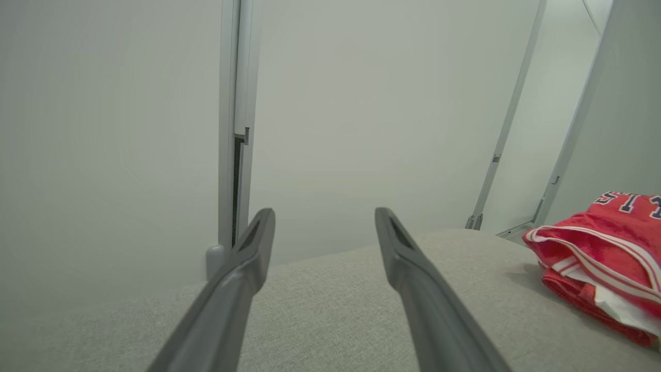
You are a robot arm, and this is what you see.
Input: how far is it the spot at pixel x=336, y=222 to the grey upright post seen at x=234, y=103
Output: 15.9 in
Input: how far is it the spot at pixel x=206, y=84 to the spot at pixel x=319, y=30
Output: 10.1 in
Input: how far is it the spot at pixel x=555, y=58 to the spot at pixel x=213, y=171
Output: 55.9 in
